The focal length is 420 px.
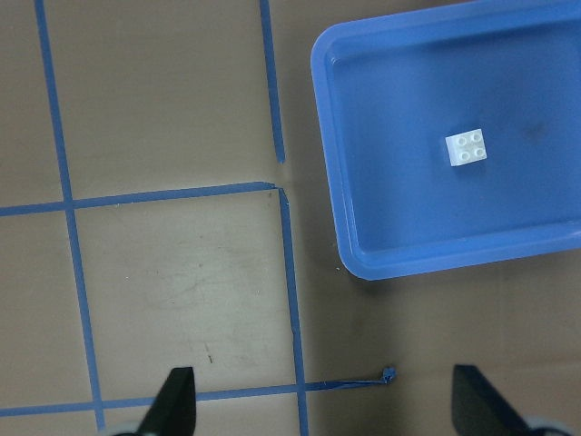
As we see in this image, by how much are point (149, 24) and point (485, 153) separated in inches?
15.20

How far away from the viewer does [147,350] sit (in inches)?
19.42

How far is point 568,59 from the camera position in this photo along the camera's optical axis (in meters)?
0.46

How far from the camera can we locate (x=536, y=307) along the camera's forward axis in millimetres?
487

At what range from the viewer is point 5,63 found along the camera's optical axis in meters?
0.46

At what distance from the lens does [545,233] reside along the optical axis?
46.6cm

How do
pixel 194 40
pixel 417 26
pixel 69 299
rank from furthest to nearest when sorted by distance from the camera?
pixel 69 299 > pixel 194 40 > pixel 417 26

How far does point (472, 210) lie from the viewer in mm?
474

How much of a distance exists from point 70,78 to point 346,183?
1.064 ft

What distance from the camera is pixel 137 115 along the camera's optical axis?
465mm

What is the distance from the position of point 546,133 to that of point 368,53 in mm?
217

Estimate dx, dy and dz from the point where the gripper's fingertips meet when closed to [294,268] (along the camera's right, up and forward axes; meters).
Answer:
(-0.010, 0.002, 0.323)

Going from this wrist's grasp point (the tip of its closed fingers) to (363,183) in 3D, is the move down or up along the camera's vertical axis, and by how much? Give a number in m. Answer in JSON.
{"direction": "up", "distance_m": 0.098}

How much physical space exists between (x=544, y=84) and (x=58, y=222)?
0.56m

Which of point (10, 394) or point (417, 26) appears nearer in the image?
point (417, 26)

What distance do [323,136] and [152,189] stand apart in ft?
0.66

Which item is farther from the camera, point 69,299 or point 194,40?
point 69,299

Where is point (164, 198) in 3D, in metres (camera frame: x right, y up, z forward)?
(-0.144, 0.024, 0.475)

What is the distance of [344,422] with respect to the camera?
503 mm

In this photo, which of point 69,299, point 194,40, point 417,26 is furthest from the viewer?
point 69,299

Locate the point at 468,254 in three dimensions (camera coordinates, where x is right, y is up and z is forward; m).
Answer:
(0.187, -0.037, 0.448)

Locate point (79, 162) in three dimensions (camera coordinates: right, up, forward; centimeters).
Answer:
(-23.9, 6.4, 47.0)

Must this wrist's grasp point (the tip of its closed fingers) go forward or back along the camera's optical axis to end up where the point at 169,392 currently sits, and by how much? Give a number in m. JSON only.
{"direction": "back", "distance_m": 0.035}

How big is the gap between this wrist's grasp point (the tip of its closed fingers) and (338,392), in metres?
0.37

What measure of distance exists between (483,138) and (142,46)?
1.266ft

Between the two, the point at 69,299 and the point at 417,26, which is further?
the point at 69,299

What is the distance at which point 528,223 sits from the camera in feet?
1.56
